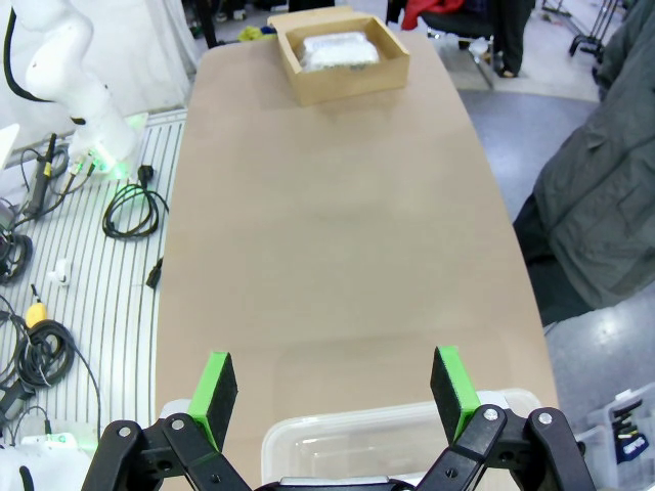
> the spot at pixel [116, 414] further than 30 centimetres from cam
yep
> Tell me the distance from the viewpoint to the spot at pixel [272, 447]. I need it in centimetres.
~36 centimetres
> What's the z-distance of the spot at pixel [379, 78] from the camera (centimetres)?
~71 centimetres
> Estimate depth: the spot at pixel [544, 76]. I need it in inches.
~85 inches
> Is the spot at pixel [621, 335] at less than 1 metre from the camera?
nope
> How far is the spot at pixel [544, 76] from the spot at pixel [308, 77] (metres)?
~2.39 metres
